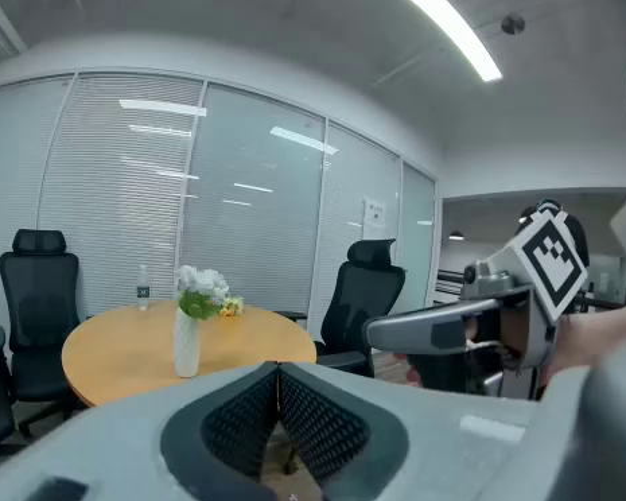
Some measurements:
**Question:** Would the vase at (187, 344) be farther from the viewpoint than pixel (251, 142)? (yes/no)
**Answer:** no

